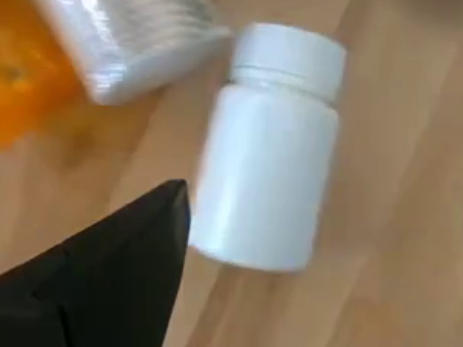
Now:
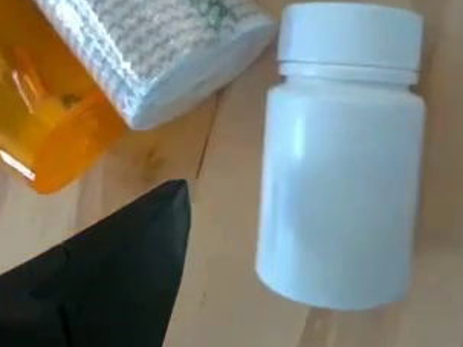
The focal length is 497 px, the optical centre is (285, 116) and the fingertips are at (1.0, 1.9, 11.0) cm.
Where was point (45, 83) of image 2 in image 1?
[11, 50]
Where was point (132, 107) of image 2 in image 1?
[106, 83]
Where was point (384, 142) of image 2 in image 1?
[311, 140]
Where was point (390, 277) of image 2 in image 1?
[303, 246]
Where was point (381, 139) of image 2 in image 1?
[309, 137]
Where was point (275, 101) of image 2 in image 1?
[227, 97]
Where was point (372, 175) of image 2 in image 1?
[299, 164]
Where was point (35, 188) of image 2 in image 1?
out of view
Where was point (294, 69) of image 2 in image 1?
[251, 73]
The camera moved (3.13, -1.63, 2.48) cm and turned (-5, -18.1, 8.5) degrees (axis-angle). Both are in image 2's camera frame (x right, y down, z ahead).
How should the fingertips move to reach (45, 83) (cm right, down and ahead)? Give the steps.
In image 1: (11, 50)
Lens distortion: small
With the camera's turn undone = (11, 50) rotated by (5, 18.1, -8.5) degrees = (179, 41)
Shift in x = 179 − 45 = 134 px
Pixels from centre = 179 − 285 = -106 px
Depth = (focal length × move right − pixels from centre × move ahead) / shift = (497 × 3.13 − (-106) × 2.48) / 134 = (1555.61 − (-262.88)) / 134 = 1818.49 / 134 = 13.6 cm
Right of the camera = (x − centre x) × depth / focal length = (45 − 285) × 13.6 / 497 = -6.6 cm
Down from the camera = (y − centre y) × depth / focal length = (83 − 116) × 13.6 / 497 = -0.9 cm
From the fingertips = (right, down, depth) − fingertips = (-6.6, -0.9, 13.6) − (1.0, 1.9, 11.0) = (-7.6, -2.8, 2.6) cm
Would closing now pinch that exact spot? no
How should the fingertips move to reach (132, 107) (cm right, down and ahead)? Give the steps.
In image 1: (106, 83)
Lens distortion: small
With the camera's turn undone = (106, 83) rotated by (5, 18.1, -8.5) degrees = (263, 56)
Shift in x = 263 − 132 = 131 px
Pixels from centre = 263 − 285 = -22 px
Depth = (focal length × move right − pixels from centre × move ahead) / shift = (497 × 3.13 − (-22) × 2.48) / 131 = (1555.61 − (-54.56)) / 131 = 1610.17 / 131 = 12.3 cm
Right of the camera = (x − centre x) × depth / focal length = (132 − 285) × 12.3 / 497 = -3.8 cm
Down from the camera = (y − centre y) × depth / focal length = (107 − 116) × 12.3 / 497 = -0.2 cm
From the fingertips = (right, down, depth) − fingertips = (-3.8, -0.2, 12.3) − (1.0, 1.9, 11.0) = (-4.8, -2.1, 1.3) cm
Would closing now pinch that exact spot? no
